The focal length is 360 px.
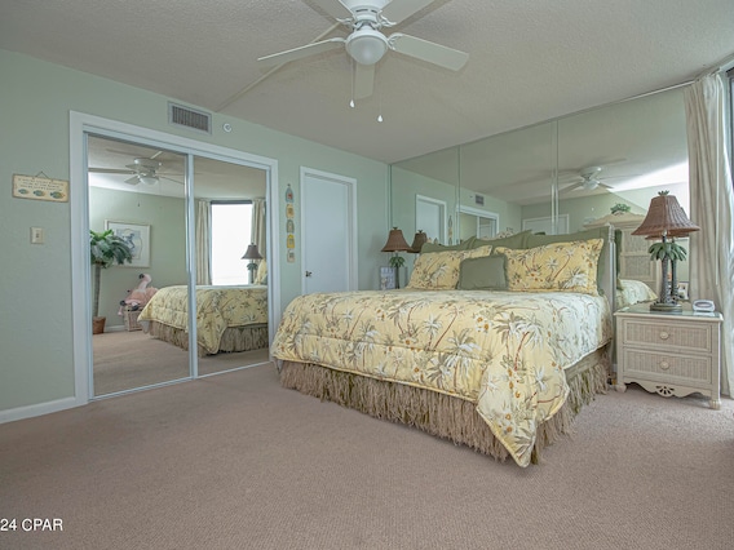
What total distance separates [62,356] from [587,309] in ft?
12.1

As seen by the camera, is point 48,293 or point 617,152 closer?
point 48,293

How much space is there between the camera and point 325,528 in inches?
51.0

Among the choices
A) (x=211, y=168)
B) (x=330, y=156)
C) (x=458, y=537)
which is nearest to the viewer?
(x=458, y=537)

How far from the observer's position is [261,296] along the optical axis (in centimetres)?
384

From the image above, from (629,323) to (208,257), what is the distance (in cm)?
355

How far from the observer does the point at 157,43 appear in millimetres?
2446

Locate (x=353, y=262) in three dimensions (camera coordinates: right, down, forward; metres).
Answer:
(-0.17, -0.16, 4.74)

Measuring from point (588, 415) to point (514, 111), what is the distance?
108 inches

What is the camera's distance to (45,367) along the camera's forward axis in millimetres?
2599

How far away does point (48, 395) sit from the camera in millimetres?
2605

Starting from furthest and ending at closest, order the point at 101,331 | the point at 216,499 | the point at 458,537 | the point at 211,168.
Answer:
the point at 211,168 > the point at 101,331 > the point at 216,499 > the point at 458,537

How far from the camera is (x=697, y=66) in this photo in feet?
8.41

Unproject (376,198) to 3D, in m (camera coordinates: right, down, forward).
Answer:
(0.15, -1.07, 5.03)

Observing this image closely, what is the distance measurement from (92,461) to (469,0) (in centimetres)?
314

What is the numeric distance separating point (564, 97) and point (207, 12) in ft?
9.29

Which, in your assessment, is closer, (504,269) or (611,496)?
(611,496)

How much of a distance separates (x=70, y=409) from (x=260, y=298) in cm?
170

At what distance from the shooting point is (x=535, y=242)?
3264 mm

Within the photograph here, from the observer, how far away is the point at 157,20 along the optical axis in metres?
2.22

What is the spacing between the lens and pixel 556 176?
358 centimetres

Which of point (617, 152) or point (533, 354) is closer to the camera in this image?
point (533, 354)

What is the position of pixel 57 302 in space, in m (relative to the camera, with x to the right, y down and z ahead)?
(-2.19, 0.20, 2.66)
